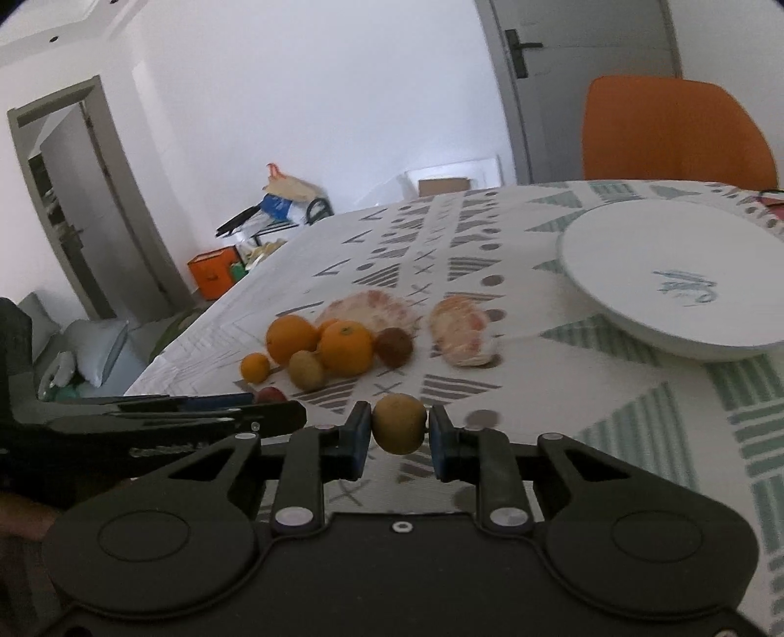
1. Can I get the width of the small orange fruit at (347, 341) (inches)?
1.5
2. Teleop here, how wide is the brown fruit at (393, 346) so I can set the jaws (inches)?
1.0
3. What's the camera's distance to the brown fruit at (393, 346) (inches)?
9.4
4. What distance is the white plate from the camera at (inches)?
8.6
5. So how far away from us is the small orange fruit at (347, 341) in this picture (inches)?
9.3
